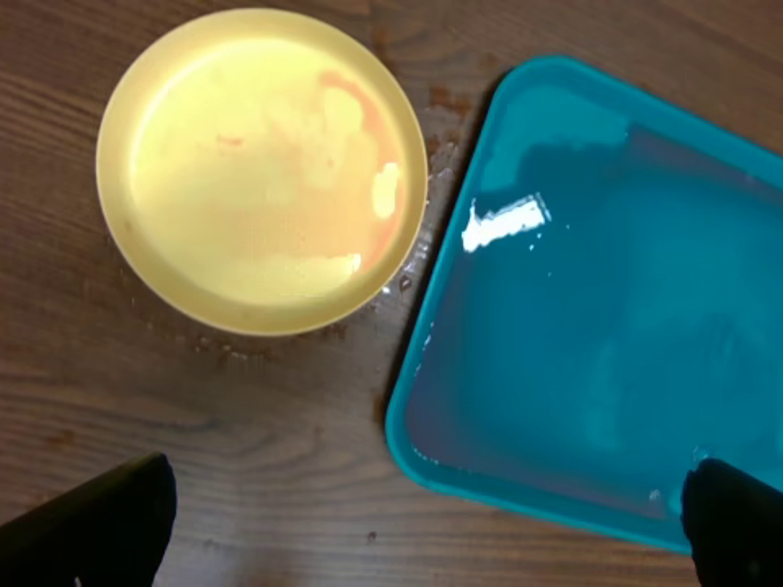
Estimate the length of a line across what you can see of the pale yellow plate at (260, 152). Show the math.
True size: about 18.6 cm
Edges: (97, 172), (426, 172)
Size in pixels = 426 - 97 = 329 px
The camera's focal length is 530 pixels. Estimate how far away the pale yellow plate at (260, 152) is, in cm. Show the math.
Depth = focal length * true size / size in pixels = 530 * 18.6 / 329 = 30.0 cm
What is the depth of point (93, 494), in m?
0.074
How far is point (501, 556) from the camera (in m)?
0.381
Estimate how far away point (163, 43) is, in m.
0.294
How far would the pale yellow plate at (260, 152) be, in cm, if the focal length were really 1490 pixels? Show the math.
Depth = focal length * true size / size in pixels = 1490 * 18.6 / 329 = 84.2 cm
